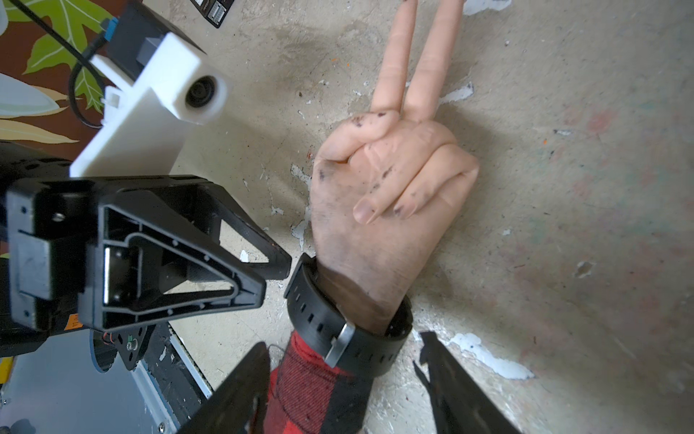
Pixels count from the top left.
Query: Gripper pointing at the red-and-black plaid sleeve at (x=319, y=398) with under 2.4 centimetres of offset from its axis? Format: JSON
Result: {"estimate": false}
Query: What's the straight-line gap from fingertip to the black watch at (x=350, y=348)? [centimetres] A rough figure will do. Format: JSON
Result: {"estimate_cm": 2}
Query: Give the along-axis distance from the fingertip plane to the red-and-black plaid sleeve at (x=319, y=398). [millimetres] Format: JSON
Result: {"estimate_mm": 8}
